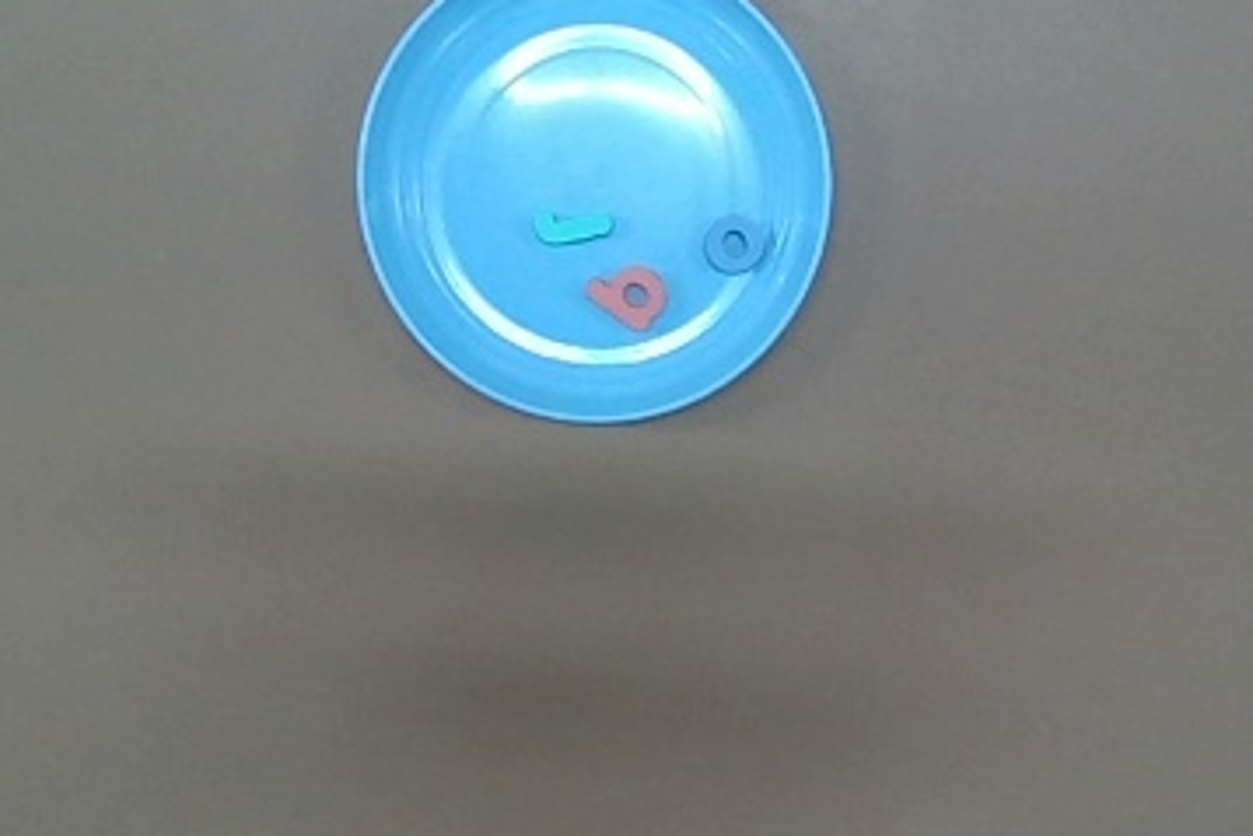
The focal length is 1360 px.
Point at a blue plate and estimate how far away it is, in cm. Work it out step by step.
Position in the image: (467, 267)
Edges: (355, 183), (834, 183)
Size in pixels = 834 - 355 = 479 px
Real size: about 20.0 cm
Depth = focal length * real size / size in pixels = 1360 * 20.0 / 479 = 56.8 cm
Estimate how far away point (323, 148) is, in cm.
58.4
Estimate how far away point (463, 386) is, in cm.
60.4
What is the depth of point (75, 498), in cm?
61.3
